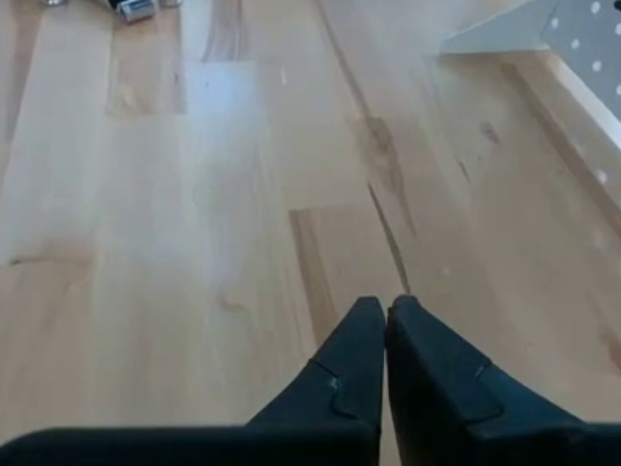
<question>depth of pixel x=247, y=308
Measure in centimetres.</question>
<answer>About 21.8 cm</answer>
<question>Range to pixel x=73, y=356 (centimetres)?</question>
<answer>About 20.2 cm</answer>
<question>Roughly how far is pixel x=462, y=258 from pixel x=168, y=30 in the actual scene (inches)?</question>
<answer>About 9.6 in</answer>
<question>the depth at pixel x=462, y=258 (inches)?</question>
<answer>About 9.4 in</answer>
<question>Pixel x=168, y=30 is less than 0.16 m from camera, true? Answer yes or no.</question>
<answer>No</answer>
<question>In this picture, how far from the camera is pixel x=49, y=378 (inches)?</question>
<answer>About 7.7 in</answer>
